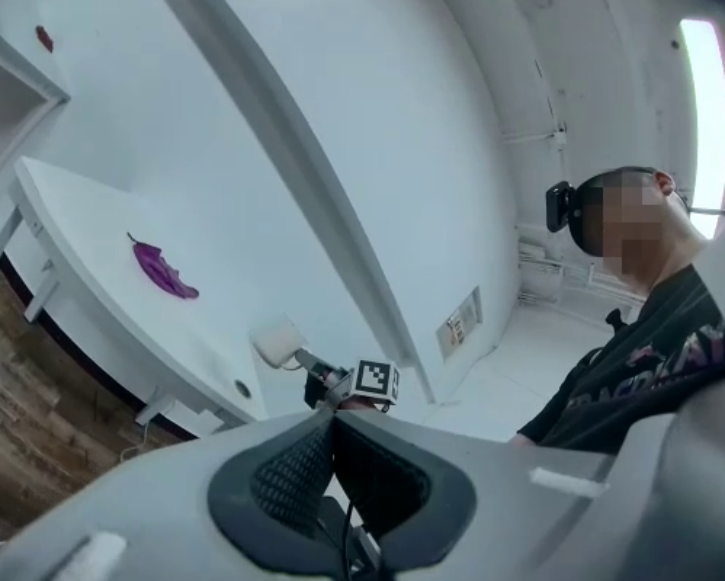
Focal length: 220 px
From this vantage point, how far off is the point at (288, 192)?

88.3 centimetres.

From this vantage point, how far off is the cup seen at (275, 342)?

40.3 centimetres.

From this vantage point, how far off is the point at (533, 310)?

220.9 centimetres.

From this vantage point, how far off is the point at (343, 218)?

103.1 centimetres.

From this vantage point, how far off is the point at (249, 243)?

84.4 centimetres.

